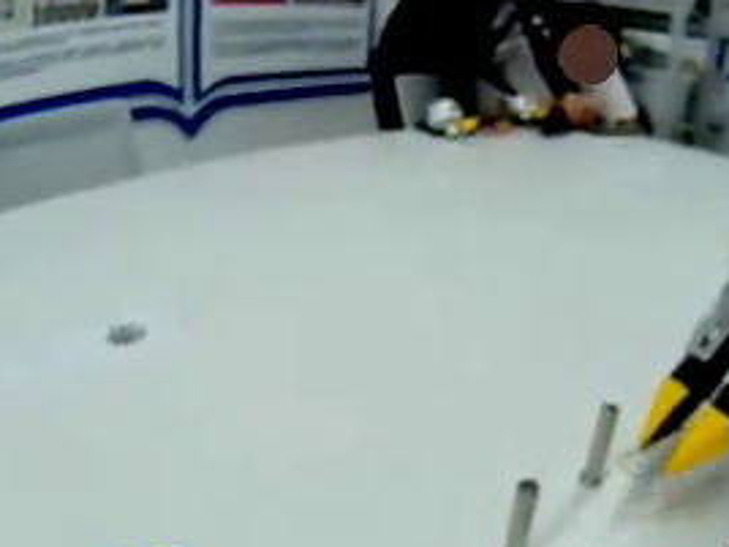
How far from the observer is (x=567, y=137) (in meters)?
1.50

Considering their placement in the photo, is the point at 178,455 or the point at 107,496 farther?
the point at 178,455

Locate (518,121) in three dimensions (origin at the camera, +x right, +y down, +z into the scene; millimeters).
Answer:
(437, -446, 1592)

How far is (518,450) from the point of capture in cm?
36.4

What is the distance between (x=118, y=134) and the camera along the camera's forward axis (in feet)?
3.35

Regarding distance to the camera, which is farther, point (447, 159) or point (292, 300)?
point (447, 159)

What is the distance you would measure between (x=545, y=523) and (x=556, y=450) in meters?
0.07

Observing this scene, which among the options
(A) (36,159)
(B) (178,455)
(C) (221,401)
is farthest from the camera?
(A) (36,159)

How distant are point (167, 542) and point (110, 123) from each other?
36.09 inches

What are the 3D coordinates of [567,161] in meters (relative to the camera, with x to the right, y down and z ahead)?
(0.438, -0.248, 1.191)

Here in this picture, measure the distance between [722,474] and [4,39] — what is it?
2.22 metres

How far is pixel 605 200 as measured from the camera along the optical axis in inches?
36.24

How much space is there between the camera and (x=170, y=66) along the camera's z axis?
6.928ft

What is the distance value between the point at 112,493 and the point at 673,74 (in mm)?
2263

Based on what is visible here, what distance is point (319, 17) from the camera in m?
2.48

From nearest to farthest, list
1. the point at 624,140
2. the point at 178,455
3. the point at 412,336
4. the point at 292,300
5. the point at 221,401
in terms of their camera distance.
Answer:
the point at 178,455 < the point at 221,401 < the point at 412,336 < the point at 292,300 < the point at 624,140

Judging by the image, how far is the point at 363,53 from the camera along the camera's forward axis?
270.5cm

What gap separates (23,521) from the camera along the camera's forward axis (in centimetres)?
29.2

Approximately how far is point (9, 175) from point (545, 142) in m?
1.22

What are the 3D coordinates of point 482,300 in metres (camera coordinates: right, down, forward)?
(0.118, 0.027, 0.569)

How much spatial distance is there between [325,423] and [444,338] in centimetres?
15.1

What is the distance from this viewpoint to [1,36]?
63.20 inches

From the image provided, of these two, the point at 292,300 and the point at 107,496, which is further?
the point at 292,300
